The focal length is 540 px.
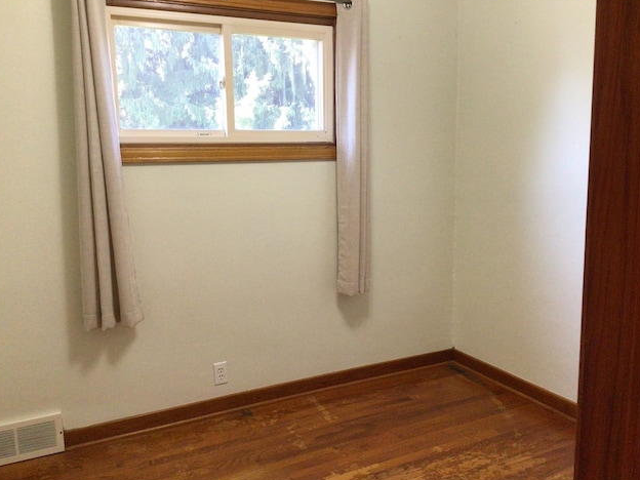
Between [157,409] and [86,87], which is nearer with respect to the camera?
[86,87]

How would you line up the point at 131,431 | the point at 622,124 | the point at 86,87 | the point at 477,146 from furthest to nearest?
the point at 477,146 → the point at 131,431 → the point at 86,87 → the point at 622,124

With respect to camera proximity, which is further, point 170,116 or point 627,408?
point 170,116

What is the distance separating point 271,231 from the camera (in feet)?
8.75

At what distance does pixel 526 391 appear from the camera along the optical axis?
278cm

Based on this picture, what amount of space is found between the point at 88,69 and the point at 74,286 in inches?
35.3

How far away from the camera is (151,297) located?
8.02 feet

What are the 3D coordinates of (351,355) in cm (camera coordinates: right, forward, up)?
(17, 298, -64)

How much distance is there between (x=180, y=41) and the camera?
2.41 meters

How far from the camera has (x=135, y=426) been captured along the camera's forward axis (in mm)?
2475

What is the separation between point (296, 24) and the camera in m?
2.60

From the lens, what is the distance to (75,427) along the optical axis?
236 centimetres

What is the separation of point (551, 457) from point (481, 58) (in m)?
1.98

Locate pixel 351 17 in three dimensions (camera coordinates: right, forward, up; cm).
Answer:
(15, 261, 107)

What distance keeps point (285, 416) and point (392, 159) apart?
145cm

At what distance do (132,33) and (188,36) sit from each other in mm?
238

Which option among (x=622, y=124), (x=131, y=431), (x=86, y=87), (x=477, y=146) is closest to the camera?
(x=622, y=124)

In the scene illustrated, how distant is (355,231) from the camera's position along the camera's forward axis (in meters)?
2.75

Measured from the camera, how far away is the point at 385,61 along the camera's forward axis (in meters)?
2.84

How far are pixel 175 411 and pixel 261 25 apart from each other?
1.86 m

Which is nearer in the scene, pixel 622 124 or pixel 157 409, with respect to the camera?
pixel 622 124

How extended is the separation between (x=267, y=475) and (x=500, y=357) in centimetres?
148

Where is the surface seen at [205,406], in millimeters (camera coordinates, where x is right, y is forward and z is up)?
(-554, 2616, -808)
